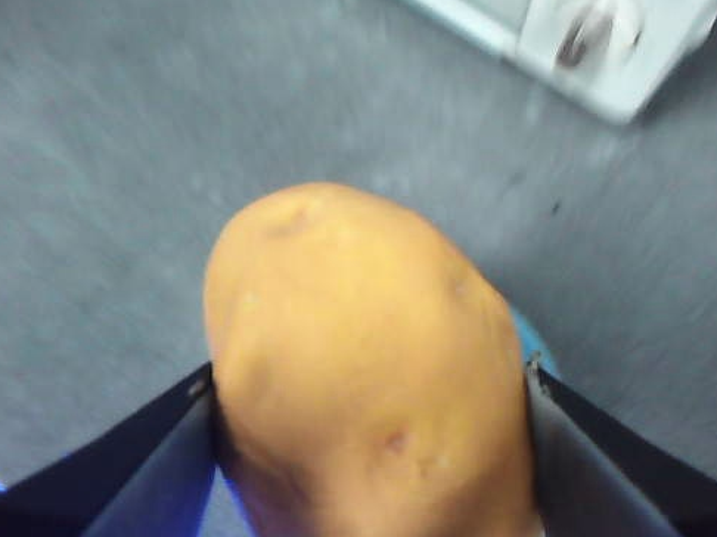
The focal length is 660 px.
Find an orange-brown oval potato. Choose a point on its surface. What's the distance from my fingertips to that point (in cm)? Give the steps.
Where the fingertips would meet: pixel (372, 381), depth: about 13.4 cm
Orange-brown oval potato: pixel (366, 354), depth: about 10.5 cm
Forward = object depth - fingertip depth = 10.5 - 13.4 = -2.9 cm
Right of the fingertips: about -0.1 cm
Down from the fingertips: about -1.0 cm
Distance = sqrt(forward^2 + right^2 + down^2) = sqrt((-2.9)^2 + (-0.1)^2 + (-1.0)^2) = 3.1 cm
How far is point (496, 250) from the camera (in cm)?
31.7
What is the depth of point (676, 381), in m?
0.29
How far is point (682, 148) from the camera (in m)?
0.33
